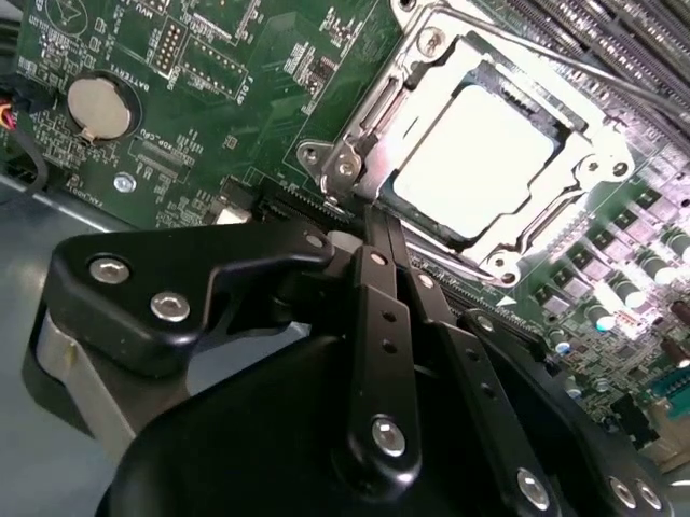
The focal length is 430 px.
Query: Please report the distance between the lens and the spot at pixel <597, 127>. Use a full sentence.
Result: The spot at pixel <597, 127> sits 14.1 centimeters from the camera.
Query: Checking: how far is the motherboard at <194, 109> from my camera right now? Use a full sentence.
Result: From where the picture was taken, the motherboard at <194, 109> is about 14.3 centimeters away.
Query: Depth estimate for the socket at <486, 151>, please. Use a full sentence.
Result: The socket at <486, 151> appears at a camera distance of 13.9 centimeters.
